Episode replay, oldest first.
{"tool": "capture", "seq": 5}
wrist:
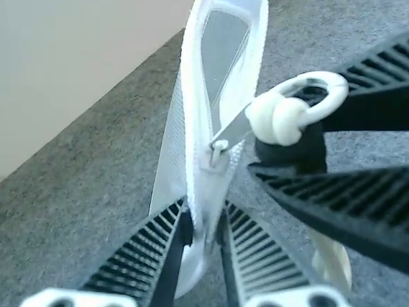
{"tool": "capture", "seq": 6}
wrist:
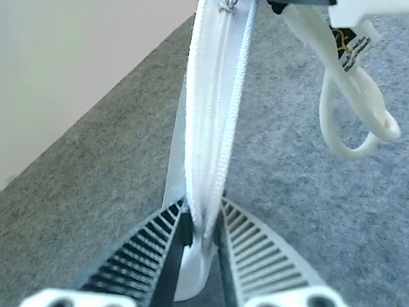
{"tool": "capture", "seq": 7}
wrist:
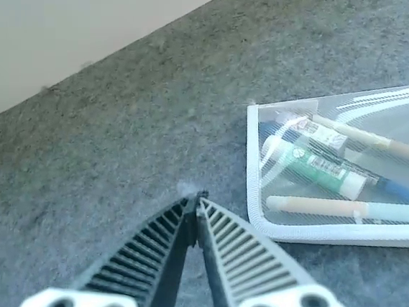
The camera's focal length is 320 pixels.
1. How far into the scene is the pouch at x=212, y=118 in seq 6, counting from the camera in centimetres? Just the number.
12.7
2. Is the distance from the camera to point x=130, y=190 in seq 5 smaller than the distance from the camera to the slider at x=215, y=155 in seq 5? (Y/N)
N
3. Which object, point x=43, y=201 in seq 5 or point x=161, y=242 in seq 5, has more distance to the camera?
point x=43, y=201 in seq 5
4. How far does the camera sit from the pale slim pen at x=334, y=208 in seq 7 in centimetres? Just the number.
25.1
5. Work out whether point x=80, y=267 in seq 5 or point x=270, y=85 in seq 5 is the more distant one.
point x=270, y=85 in seq 5
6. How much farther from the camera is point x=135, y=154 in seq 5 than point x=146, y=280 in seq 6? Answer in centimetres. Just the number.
30.5
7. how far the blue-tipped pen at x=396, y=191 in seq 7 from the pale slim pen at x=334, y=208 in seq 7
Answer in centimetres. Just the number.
4.9
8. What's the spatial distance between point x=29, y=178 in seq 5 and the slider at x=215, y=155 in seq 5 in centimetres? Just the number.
38.7
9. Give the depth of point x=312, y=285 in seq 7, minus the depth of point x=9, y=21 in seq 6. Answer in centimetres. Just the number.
-29.4
